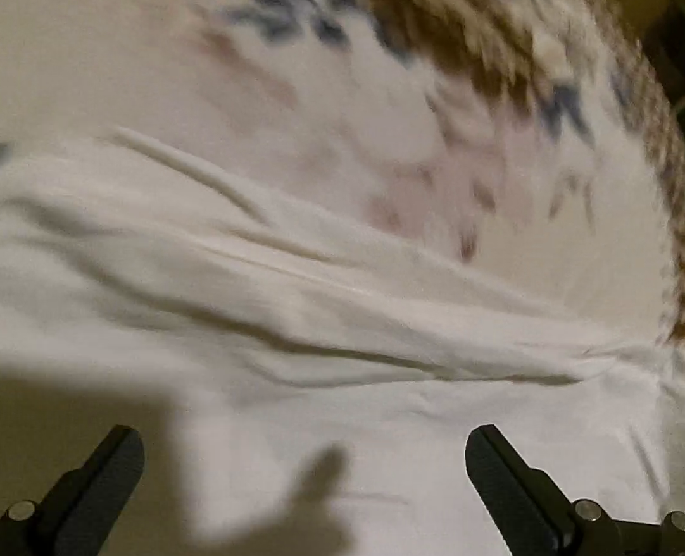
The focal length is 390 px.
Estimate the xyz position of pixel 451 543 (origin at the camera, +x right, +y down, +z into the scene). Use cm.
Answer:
(5.9, 13.1, 15.7)

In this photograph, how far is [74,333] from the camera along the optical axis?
0.130m

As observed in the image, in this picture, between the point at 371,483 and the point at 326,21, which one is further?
the point at 326,21

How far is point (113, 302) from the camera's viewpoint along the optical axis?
0.450 feet

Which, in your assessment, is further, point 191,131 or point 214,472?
point 191,131

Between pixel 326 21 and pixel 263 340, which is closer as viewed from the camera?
pixel 263 340

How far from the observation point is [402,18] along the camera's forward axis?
210 mm

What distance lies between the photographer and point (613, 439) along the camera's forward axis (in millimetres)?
203

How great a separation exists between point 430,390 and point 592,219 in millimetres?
159

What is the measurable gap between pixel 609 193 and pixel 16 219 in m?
0.352

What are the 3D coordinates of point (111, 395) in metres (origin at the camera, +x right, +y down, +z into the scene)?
(-0.090, 0.045, 0.128)

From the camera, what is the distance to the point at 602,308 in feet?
0.666

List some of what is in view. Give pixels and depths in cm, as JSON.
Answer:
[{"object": "pants", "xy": [238, 327], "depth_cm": 15.0}]

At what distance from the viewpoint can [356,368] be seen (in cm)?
16.1

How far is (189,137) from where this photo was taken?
157 millimetres

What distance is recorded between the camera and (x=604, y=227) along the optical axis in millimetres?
216

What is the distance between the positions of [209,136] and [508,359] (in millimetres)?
178
